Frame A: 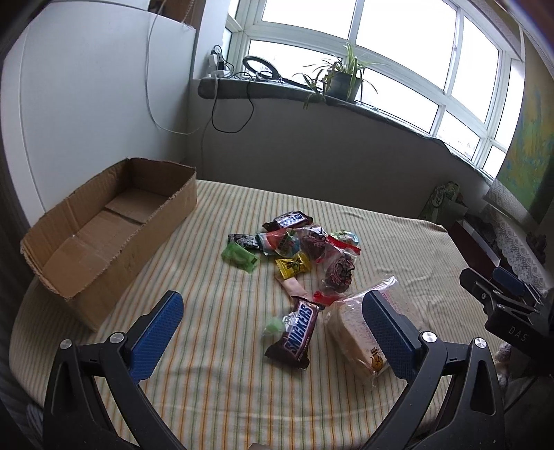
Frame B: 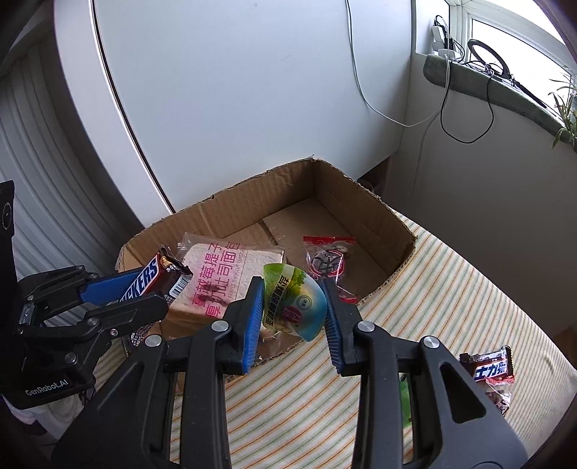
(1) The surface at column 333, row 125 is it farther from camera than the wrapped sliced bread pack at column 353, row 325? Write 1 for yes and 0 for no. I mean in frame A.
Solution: 1
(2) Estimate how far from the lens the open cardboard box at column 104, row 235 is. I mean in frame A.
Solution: The open cardboard box at column 104, row 235 sits 239 mm from the camera.
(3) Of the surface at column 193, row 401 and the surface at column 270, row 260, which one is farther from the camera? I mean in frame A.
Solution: Measured from the camera, the farther of the surface at column 270, row 260 and the surface at column 193, row 401 is the surface at column 270, row 260.
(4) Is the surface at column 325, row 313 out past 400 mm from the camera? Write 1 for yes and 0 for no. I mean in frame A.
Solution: 0
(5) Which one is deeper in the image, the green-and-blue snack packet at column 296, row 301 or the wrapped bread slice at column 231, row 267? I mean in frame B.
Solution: As for the wrapped bread slice at column 231, row 267 and the green-and-blue snack packet at column 296, row 301, the farther away is the wrapped bread slice.
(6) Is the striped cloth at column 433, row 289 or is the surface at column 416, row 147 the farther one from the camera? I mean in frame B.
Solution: As for the striped cloth at column 433, row 289 and the surface at column 416, row 147, the farther away is the surface at column 416, row 147.
